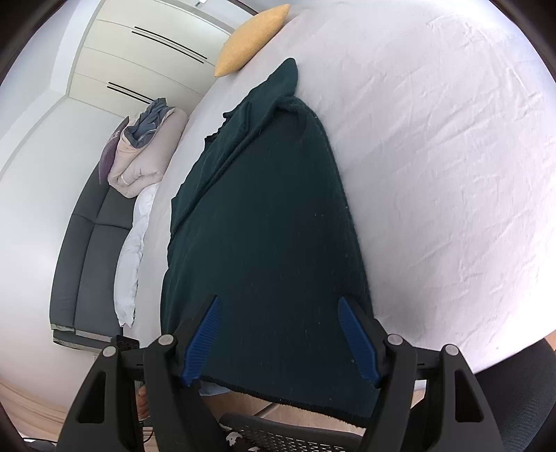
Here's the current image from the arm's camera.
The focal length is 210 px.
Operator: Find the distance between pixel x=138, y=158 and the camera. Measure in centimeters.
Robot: roughly 113.3 cm
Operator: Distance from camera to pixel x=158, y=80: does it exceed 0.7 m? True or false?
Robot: true
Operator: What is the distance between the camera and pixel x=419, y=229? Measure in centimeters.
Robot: roughly 10.4 cm
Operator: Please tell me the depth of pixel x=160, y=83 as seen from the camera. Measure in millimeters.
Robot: roughly 1623 mm
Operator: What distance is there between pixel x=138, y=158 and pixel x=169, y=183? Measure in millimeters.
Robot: roughly 574 mm
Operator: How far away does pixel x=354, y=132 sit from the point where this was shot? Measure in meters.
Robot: roughly 0.159 m
